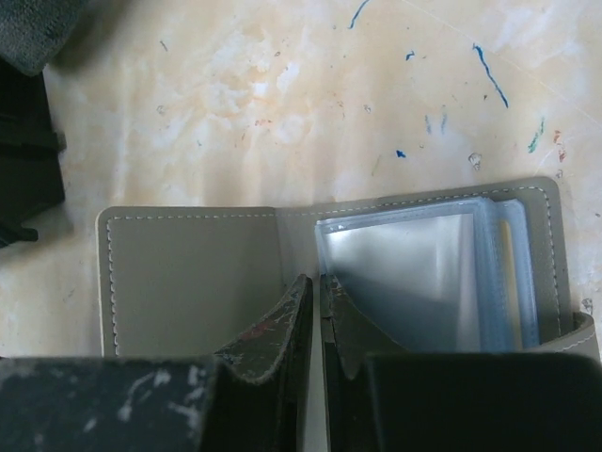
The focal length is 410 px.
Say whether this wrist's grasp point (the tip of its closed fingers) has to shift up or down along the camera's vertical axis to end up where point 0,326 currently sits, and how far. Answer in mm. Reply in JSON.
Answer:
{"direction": "down", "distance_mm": 42}

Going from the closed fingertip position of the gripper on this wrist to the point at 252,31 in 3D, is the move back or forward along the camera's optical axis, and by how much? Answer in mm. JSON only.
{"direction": "forward", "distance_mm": 29}

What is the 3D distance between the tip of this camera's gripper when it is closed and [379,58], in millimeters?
87

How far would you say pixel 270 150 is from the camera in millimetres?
172

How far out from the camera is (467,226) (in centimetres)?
12.1

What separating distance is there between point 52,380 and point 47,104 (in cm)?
26.1

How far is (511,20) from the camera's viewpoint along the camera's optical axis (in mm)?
128

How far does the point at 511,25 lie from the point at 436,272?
8.4cm

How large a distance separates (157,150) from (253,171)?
0.192 feet

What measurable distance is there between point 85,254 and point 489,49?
21.9 centimetres

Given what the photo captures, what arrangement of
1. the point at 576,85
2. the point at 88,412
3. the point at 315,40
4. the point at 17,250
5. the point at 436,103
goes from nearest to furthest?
the point at 88,412, the point at 576,85, the point at 436,103, the point at 315,40, the point at 17,250

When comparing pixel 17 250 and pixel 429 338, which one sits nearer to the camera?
pixel 429 338

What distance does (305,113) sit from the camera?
0.539 feet

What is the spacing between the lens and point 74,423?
3.1 cm

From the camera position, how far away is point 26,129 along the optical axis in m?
0.222

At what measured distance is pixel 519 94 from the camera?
126 mm

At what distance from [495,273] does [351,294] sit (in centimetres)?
4.9

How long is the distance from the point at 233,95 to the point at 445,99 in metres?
0.092

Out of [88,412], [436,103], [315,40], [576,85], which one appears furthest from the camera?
[315,40]

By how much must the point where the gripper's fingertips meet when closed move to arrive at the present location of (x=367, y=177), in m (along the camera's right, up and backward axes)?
(0.019, 0.040, -0.003)

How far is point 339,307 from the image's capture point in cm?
10.8

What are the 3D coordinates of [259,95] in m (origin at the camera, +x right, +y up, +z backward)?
(-0.017, 0.056, -0.175)

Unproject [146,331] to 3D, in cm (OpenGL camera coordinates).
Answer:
(-4.4, -3.0, -11.8)

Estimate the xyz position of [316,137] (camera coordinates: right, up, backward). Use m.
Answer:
(0.007, 0.035, -0.162)

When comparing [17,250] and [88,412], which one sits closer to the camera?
[88,412]

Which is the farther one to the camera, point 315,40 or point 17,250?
point 17,250

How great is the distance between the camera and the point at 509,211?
0.390 feet
